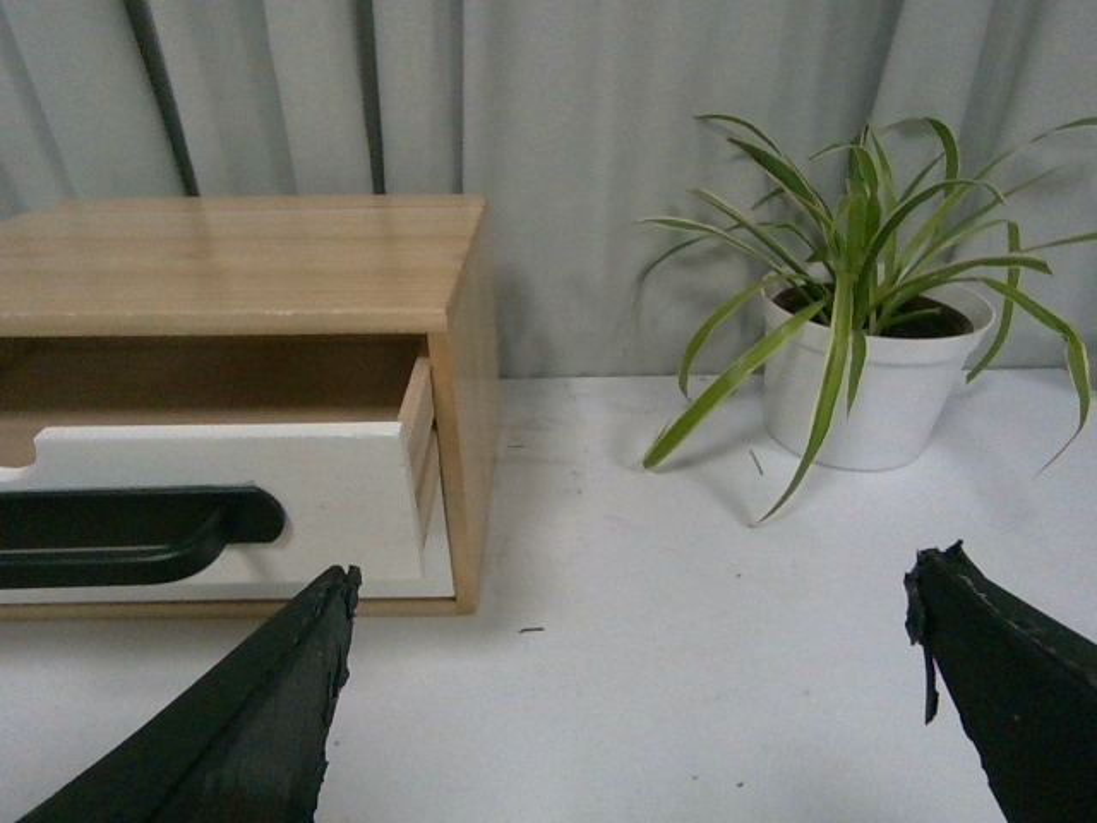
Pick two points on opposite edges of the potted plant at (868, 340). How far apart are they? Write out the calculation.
True size ≈ 28.4 cm
Opposite edges: (867, 466), (870, 125)
Size in pixels = √((870 − 867)² + (466 − 125)²) = 341 px
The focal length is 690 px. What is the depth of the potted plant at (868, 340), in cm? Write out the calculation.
Distance from the camera = focal length × true size / size in pixels = 690 × 28.4 / 341 = 57.5 cm
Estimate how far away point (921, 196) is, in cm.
47.7
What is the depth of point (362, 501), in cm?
27.9
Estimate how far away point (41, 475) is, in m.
0.27
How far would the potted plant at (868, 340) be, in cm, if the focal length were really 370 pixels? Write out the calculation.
Distance from the camera = focal length × true size / size in pixels = 370 × 28.4 / 341 = 30.8 cm
